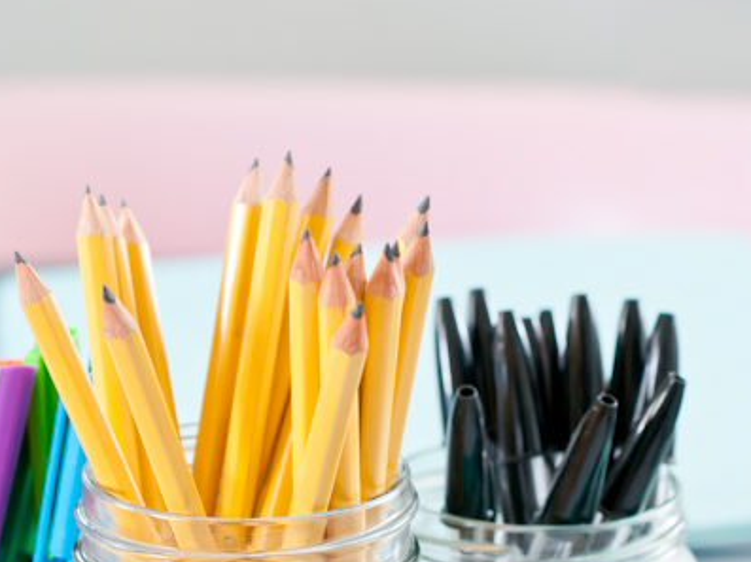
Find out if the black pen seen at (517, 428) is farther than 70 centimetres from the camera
no
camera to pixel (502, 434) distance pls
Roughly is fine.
approx. 53 centimetres
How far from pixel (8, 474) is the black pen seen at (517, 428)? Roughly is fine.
approx. 13 centimetres
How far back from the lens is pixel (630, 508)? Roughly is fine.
approx. 54 centimetres
